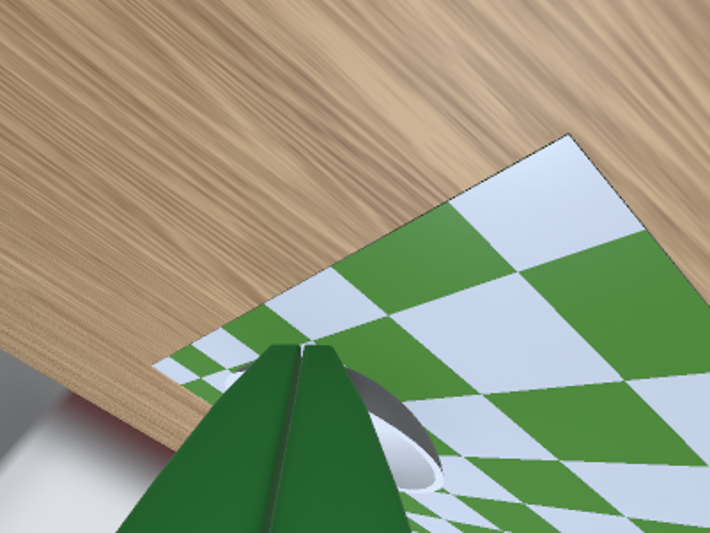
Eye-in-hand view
From this vantage point, how far off is point [395, 174] (inches)?
Answer:
3
Where along the depth axis is point [563, 303], counting from the camera (inches)?
Answer:
4
So how far away from us is point [108, 110] in this picture (inches)?
Answer:
4
